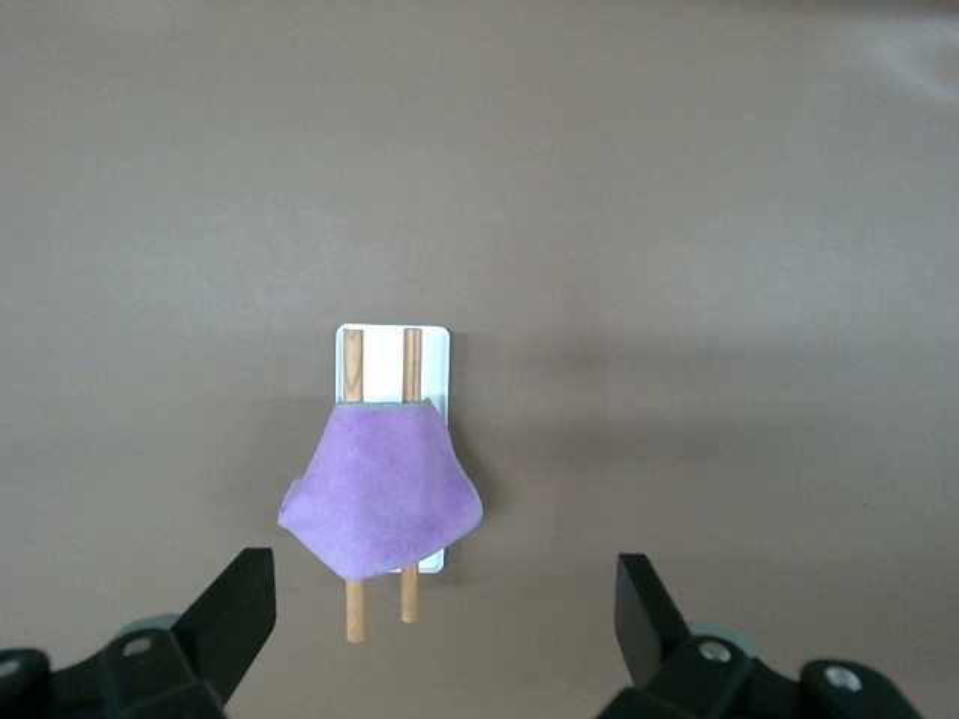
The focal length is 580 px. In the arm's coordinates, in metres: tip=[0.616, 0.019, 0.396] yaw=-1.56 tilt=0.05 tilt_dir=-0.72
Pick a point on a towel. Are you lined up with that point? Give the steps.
Towel: at (381, 504)
Spot straight below the gripper: (460, 410)
Error right in the image ≈ -0.060 m
Error up in the image ≈ -0.053 m
Image right, in the arm's axes = (cos(yaw), sin(yaw)) = (cos(-1.56), sin(-1.56)) = (0.011, -1.000)
Image up, in the arm's axes = (-sin(yaw), cos(yaw)) = (1.000, 0.011)
Move = error right × image right + error up × image up = -0.060 × (0.011, -1.000) + (-0.053) × (1.000, 0.011) = (-0.054, 0.059) m
Target = tip + move = (0.616, 0.019) + (-0.054, 0.059) = (0.562, 0.078) m
Length of the move = √((-0.054)² + 0.059²) = 0.080 m
Lined up (within 0.02 m)? 0.080 ≥ 0.02, so no
